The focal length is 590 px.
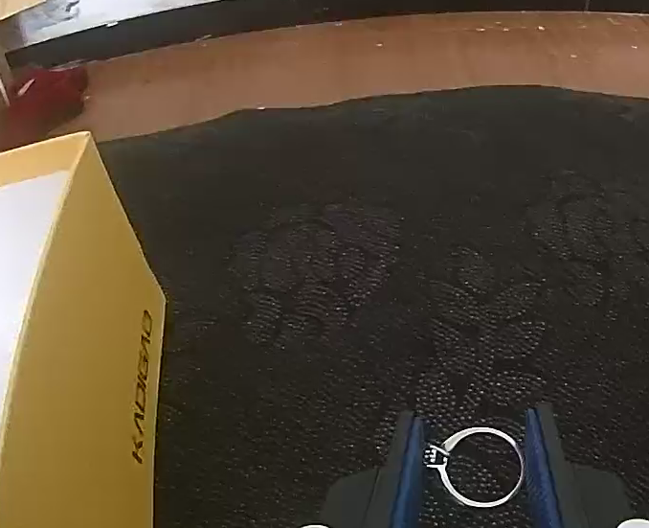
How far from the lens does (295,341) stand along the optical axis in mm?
279

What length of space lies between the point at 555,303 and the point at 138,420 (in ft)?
0.661

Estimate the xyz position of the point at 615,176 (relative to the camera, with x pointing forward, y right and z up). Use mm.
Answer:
(326, 175, 55)

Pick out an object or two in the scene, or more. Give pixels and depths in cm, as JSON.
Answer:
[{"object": "wooden floor", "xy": [464, 52], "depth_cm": 130.0}, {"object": "dark floral rug", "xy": [559, 250], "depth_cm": 29.2}]

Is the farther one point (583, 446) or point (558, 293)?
point (558, 293)

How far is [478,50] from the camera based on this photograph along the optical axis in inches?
51.25

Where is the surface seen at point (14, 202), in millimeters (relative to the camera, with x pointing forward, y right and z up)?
(247, -147, 28)

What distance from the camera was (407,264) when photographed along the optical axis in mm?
301

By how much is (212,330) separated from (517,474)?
0.159m

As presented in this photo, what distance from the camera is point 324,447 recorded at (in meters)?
0.240

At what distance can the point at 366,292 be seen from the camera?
0.957ft

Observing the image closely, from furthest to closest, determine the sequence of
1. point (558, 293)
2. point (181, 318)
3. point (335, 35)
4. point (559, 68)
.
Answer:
point (335, 35)
point (559, 68)
point (181, 318)
point (558, 293)

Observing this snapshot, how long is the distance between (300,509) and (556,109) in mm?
308

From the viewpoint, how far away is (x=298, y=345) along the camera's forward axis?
27.6cm

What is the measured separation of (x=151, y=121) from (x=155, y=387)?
3.665 ft

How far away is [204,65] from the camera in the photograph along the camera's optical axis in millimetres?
1399

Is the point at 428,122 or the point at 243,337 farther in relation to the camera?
the point at 428,122

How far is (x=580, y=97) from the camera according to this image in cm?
38.6
